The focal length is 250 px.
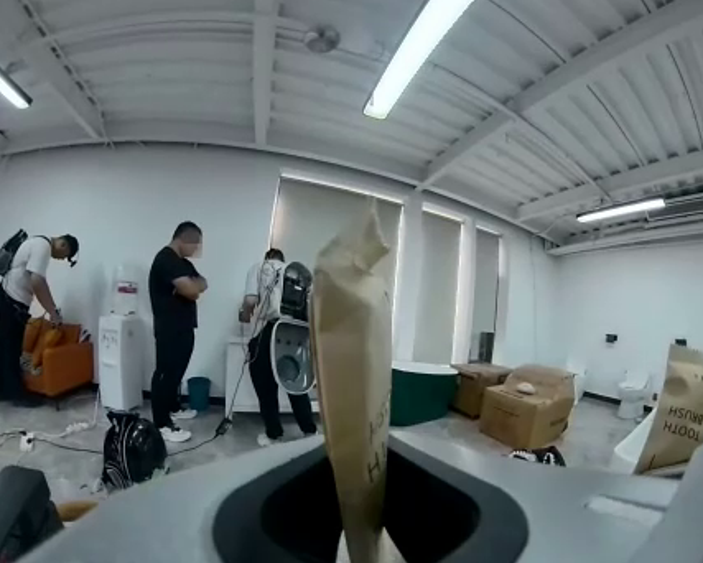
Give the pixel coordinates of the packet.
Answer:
(354, 390)

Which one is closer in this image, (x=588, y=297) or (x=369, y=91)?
(x=369, y=91)

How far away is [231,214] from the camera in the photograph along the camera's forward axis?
2.536 metres

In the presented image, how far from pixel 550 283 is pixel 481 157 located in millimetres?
3010

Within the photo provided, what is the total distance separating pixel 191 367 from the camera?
86.75 inches

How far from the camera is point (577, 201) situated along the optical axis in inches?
99.49

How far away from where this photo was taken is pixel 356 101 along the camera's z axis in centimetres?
205.6

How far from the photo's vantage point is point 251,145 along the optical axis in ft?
8.127

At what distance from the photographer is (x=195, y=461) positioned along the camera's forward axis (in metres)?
1.233

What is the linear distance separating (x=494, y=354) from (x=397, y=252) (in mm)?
2347

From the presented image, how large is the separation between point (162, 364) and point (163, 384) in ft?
0.497

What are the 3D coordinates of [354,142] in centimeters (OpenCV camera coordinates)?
(2.9, -157.9, 267.4)

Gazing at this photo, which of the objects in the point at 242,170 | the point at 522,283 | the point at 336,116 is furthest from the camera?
the point at 522,283

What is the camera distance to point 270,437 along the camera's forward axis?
1.585 m

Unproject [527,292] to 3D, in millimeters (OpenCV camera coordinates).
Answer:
(3008, 119, 3713)

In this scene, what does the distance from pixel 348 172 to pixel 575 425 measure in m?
4.139

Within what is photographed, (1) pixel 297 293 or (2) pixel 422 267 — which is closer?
(1) pixel 297 293

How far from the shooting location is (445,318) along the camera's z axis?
10.862 ft
